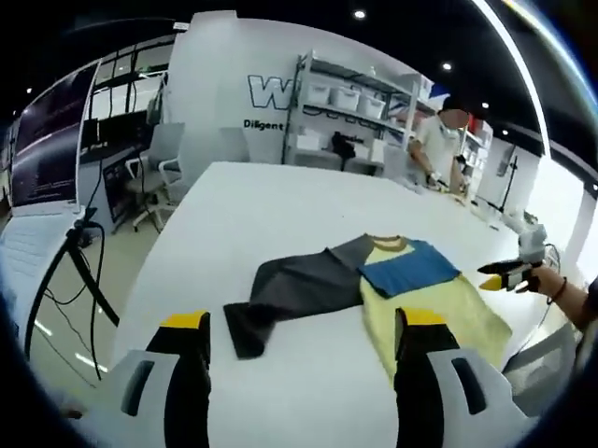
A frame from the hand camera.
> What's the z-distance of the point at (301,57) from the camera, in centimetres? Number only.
193.0
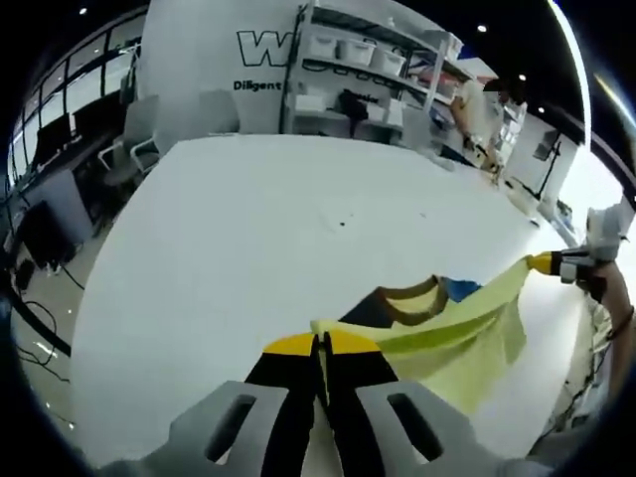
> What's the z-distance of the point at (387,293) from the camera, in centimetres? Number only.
27.7
